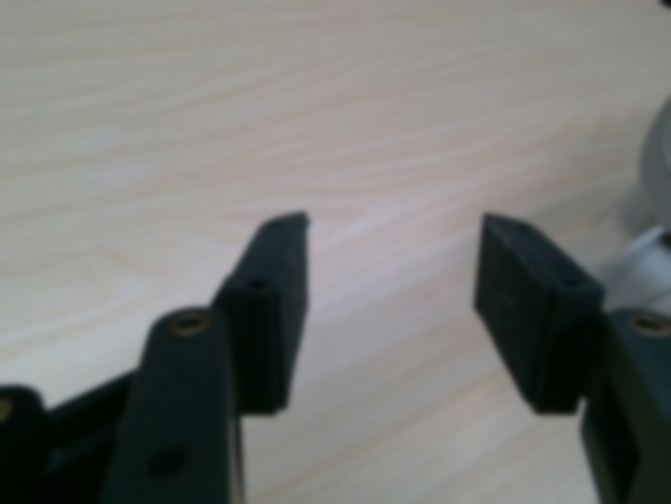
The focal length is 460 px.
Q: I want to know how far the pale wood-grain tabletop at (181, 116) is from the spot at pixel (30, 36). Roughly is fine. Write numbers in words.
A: Eleven centimetres
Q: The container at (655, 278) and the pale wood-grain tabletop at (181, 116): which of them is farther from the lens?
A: The pale wood-grain tabletop
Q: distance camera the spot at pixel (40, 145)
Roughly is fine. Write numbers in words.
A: Twenty-four centimetres
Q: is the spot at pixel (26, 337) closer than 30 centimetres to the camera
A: Yes
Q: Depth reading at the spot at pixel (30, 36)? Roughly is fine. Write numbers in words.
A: Twenty-nine centimetres
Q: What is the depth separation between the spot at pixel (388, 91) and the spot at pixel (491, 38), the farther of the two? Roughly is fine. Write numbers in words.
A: Seven centimetres
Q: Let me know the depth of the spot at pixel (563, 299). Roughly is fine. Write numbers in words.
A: Eight centimetres
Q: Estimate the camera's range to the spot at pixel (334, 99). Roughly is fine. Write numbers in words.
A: Thirty centimetres
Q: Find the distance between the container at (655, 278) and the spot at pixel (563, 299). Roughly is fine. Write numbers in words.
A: Nine centimetres
